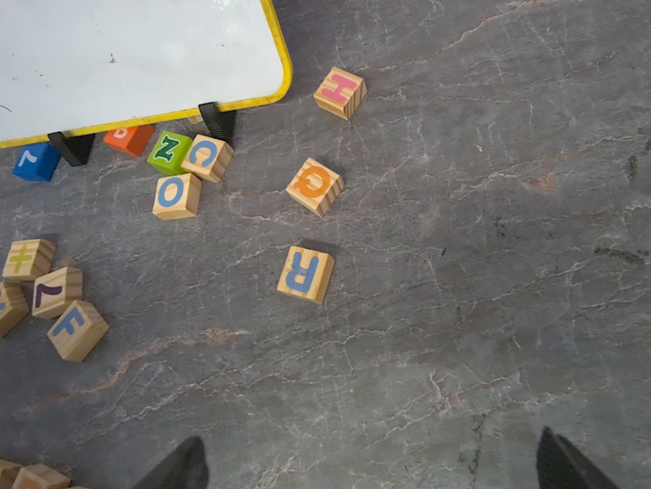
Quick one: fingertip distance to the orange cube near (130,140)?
13.3 inches
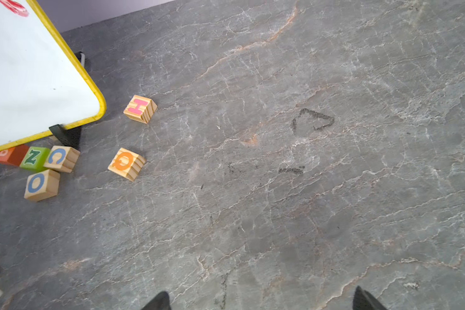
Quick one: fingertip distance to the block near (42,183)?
12.7 inches
